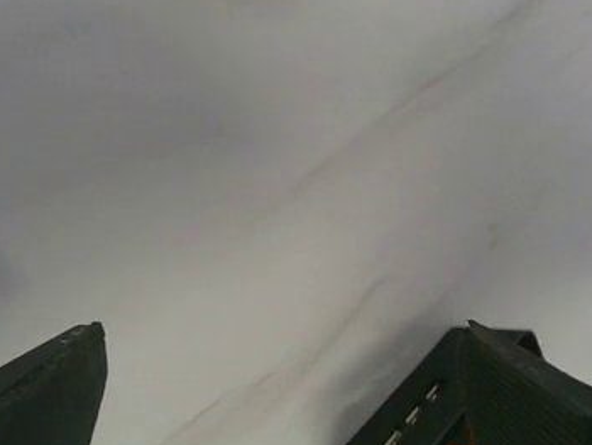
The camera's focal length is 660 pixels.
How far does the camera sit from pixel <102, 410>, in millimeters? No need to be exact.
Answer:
174 millimeters
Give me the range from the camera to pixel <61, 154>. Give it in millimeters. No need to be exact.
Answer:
172 millimeters
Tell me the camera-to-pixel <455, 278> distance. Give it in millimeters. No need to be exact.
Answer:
269 millimeters
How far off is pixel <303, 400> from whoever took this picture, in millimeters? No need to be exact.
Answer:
216 millimeters
